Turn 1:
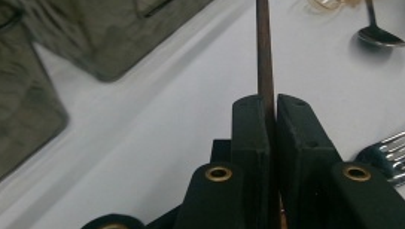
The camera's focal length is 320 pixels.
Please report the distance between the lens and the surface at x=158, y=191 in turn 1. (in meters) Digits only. 0.177
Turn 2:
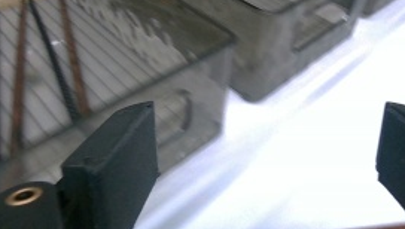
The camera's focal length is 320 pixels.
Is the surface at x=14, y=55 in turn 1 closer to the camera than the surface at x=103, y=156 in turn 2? no
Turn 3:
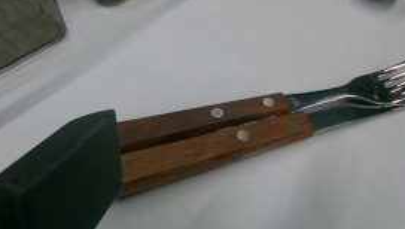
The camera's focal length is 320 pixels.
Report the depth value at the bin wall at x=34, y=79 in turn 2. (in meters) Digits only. 0.252
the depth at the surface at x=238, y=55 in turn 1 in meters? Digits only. 0.239
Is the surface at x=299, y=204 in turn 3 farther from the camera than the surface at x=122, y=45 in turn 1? no
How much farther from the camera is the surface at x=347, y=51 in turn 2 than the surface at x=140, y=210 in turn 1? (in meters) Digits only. 0.115
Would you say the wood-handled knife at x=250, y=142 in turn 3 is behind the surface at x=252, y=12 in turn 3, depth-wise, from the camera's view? no
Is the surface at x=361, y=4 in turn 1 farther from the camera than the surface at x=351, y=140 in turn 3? yes
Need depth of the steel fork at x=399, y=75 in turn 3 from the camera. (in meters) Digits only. 0.184
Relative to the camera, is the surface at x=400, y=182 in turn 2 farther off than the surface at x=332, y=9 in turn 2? no
